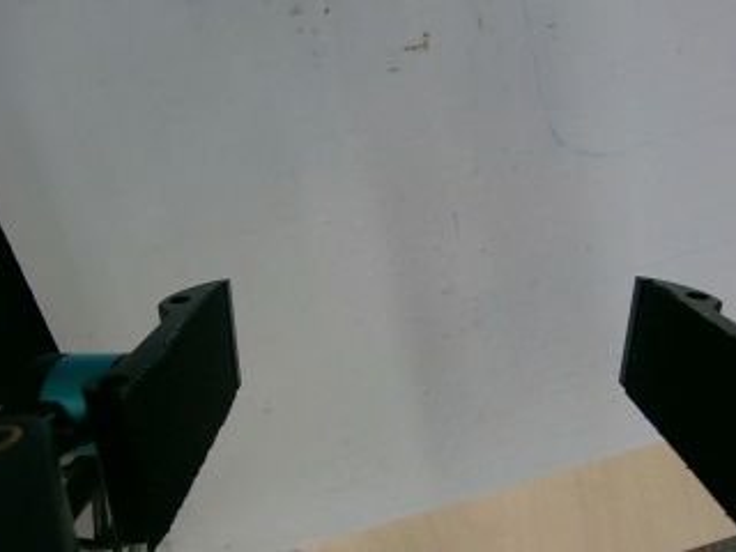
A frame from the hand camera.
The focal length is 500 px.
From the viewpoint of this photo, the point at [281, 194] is 27.4 centimetres away.
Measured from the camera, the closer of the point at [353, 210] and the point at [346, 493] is the point at [353, 210].
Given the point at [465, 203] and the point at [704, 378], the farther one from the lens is the point at [465, 203].
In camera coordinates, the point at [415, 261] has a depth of 28.8 centimetres.
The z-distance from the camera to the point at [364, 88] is 26.5 centimetres.
